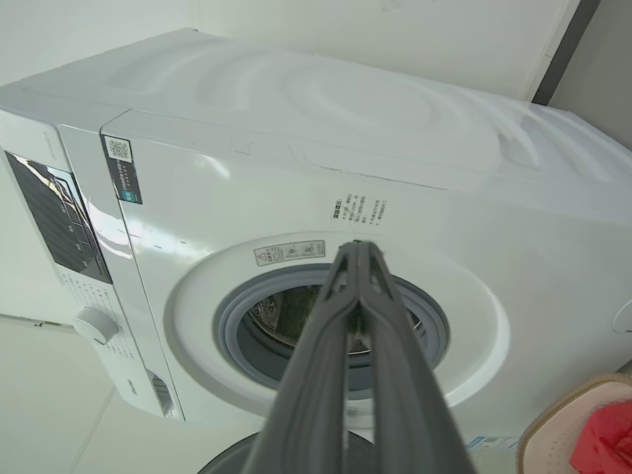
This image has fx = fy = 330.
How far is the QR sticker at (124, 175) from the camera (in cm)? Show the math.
Real size ≈ 6.3 cm
Endpoints: (114, 137), (131, 202)
Size in the image = √((131 − 114)² + (202 − 137)²) = 67 px
Distance = focal length × real size / size in the image = 330 × 6.3 / 67 = 31.0 cm
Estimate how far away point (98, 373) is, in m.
1.194
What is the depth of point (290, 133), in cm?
32.6
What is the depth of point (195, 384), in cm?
53.3
